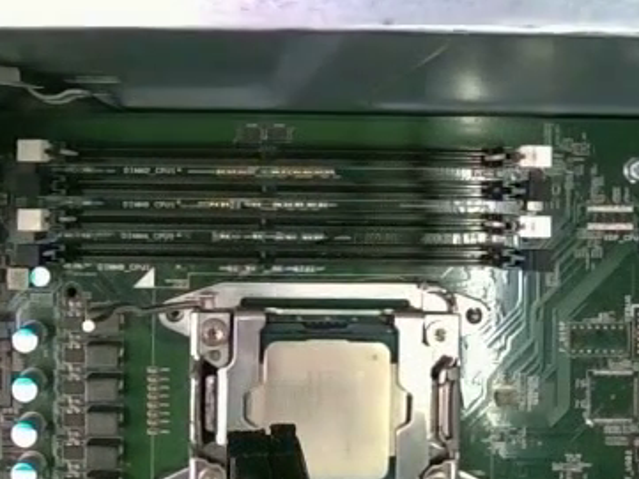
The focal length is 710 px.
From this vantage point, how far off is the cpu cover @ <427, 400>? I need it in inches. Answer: That's 8.8 in.
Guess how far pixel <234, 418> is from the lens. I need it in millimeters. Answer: Maybe 215 mm.
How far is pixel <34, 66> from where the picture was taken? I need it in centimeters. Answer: Close to 16.4 cm.
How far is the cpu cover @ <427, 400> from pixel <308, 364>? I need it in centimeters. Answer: The distance is about 3.8 cm.
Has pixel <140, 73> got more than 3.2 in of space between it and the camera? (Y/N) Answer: Y.
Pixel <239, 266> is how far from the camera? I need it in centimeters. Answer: That's 21.9 cm.
